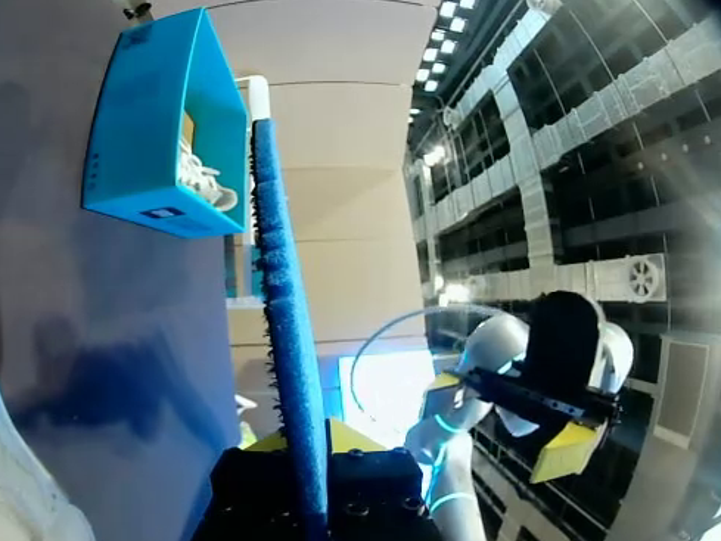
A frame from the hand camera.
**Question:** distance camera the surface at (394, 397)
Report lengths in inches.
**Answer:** Around 73.9 inches.

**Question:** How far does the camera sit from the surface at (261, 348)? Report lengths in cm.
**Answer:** Around 217.5 centimeters.

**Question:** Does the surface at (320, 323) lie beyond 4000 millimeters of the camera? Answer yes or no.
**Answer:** No.

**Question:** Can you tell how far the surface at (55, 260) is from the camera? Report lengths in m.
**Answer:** Around 0.211 meters.

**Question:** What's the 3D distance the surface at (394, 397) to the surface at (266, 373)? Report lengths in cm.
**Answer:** Around 94.7 centimeters.

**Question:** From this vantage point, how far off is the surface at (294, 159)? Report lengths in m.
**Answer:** Around 2.527 meters.

